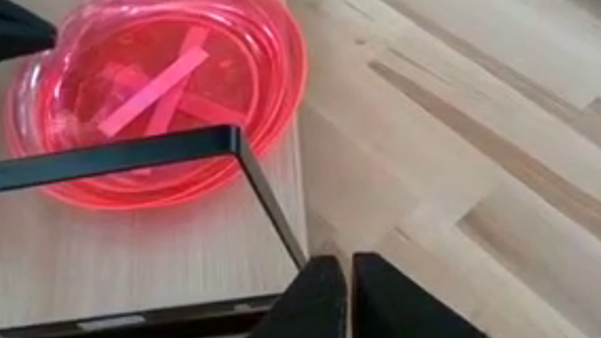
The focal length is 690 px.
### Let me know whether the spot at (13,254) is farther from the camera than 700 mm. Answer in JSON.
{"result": false}

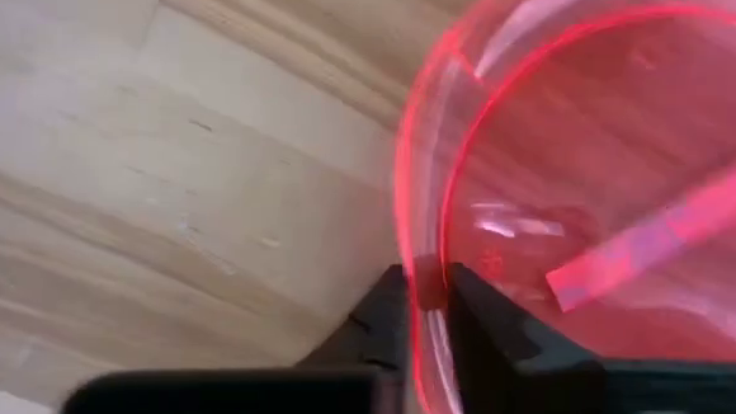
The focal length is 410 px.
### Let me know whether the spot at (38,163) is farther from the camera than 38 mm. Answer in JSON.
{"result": true}

